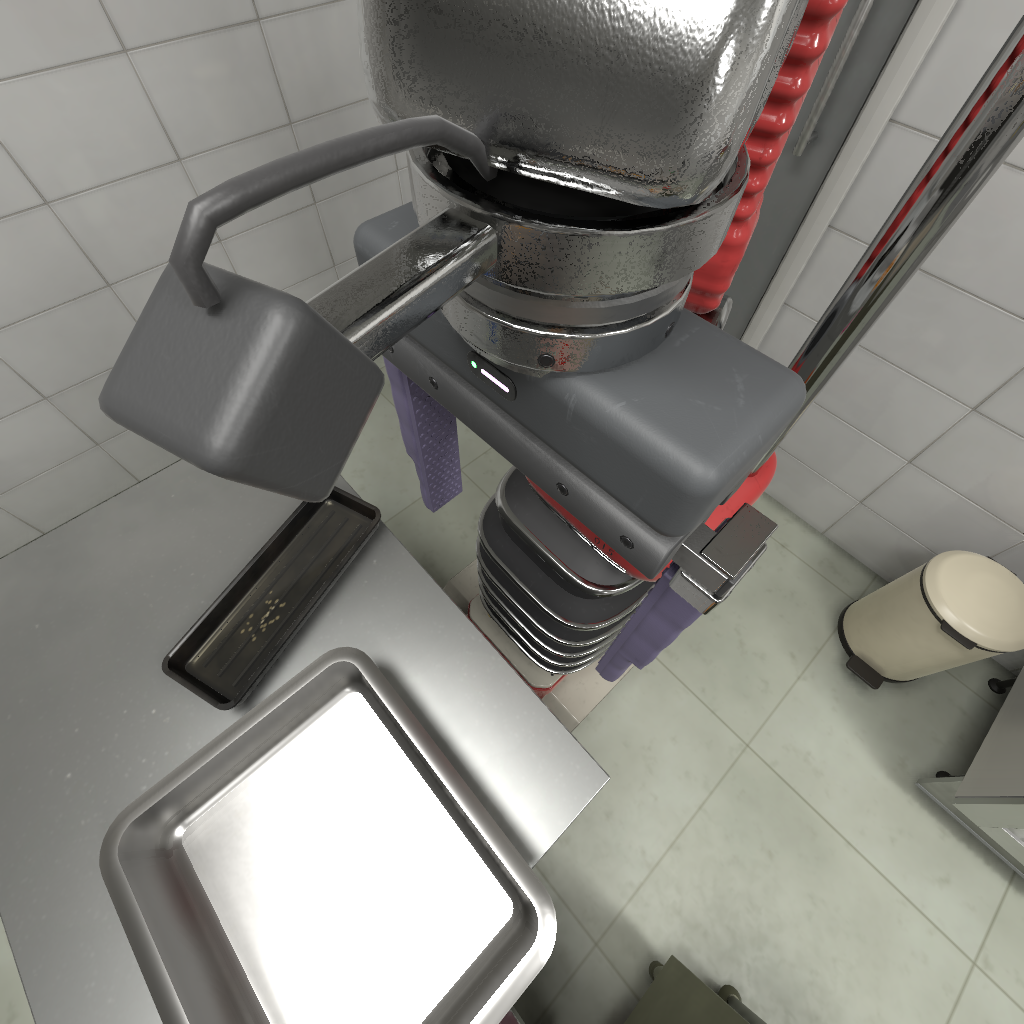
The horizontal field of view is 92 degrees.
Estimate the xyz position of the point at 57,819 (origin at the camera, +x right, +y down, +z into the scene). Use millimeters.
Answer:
(-443, 300, 479)

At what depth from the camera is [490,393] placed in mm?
139

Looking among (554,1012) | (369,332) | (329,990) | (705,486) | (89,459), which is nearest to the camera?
(369,332)

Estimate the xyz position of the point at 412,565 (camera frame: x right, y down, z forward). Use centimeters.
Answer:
(-12.6, 6.8, 62.3)

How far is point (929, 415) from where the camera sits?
1.196 metres

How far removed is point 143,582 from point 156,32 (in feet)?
4.012

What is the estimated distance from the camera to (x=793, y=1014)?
3.447 feet

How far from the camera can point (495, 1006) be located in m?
0.372

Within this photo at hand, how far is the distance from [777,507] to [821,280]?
2.488 ft

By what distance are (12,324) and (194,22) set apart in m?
0.811

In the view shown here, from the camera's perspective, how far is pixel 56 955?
0.429 meters

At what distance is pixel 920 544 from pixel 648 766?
1.002 m

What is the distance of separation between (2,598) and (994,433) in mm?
1810

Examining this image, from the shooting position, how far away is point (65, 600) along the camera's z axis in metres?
0.589

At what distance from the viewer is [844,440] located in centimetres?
139.5

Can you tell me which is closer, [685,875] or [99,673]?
[99,673]

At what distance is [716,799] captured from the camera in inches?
49.19

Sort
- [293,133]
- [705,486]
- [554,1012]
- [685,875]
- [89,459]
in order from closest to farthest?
[705,486] → [554,1012] → [685,875] → [293,133] → [89,459]

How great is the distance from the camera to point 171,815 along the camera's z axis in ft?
1.515

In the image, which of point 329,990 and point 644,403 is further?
point 329,990

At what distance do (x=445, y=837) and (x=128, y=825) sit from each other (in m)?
0.275

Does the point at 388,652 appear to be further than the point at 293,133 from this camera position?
No

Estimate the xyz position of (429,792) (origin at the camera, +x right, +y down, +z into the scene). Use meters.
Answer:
(-0.083, 0.283, 0.496)
